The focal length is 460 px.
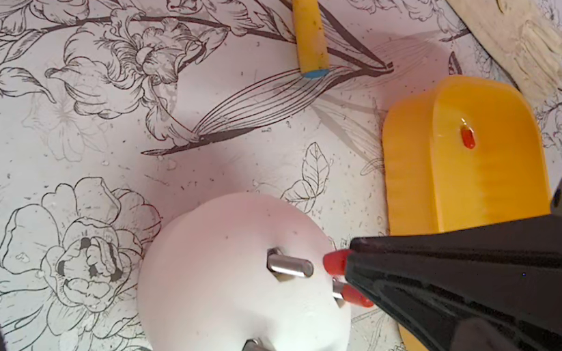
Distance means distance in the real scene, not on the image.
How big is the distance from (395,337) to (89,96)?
0.324 metres

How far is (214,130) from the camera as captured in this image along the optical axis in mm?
349

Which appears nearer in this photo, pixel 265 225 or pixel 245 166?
pixel 265 225

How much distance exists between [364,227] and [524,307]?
0.871 ft

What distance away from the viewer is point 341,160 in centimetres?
42.2

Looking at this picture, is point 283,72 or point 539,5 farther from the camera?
point 539,5

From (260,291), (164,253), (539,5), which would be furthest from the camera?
(539,5)

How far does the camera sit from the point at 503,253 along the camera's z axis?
18.3 centimetres

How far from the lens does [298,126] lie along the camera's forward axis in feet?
1.298

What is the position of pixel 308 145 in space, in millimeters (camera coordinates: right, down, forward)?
(21, -27, 401)

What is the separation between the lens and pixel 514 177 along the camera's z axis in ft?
1.646

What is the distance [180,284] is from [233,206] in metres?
0.049

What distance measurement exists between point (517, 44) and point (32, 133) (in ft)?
1.850

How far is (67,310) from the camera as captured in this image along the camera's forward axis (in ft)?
0.938

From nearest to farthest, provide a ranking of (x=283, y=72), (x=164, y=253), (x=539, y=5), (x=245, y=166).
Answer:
(x=164, y=253) → (x=245, y=166) → (x=283, y=72) → (x=539, y=5)

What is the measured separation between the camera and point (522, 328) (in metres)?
0.168

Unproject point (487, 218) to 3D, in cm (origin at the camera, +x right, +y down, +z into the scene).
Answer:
(21.2, 3.7, 52.5)

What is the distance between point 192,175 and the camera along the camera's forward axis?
0.337 metres

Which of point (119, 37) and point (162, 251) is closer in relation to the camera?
point (162, 251)

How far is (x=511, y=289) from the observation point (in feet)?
0.567

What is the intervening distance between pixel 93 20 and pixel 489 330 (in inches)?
11.41

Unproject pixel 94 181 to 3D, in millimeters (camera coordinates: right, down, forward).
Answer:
(-124, 3, 296)

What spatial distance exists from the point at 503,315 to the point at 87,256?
9.10 inches
